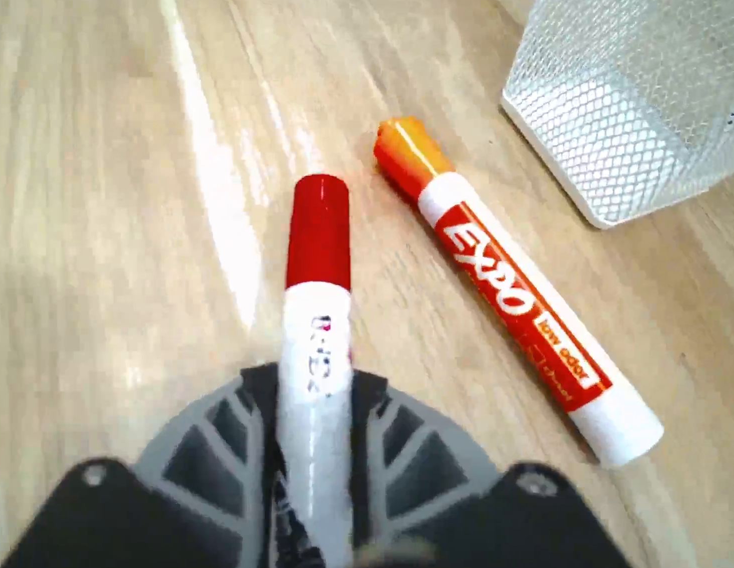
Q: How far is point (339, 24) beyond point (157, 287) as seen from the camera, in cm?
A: 6.9 centimeters
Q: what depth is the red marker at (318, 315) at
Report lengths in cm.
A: 11.2 centimeters
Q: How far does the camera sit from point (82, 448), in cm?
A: 10.7 centimeters
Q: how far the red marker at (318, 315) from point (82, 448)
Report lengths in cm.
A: 6.5 centimeters
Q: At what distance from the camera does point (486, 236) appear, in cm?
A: 14.2 centimeters
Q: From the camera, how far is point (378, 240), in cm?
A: 15.1 centimeters
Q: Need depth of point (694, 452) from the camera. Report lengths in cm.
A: 14.0 centimeters
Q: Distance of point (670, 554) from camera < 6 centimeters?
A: no
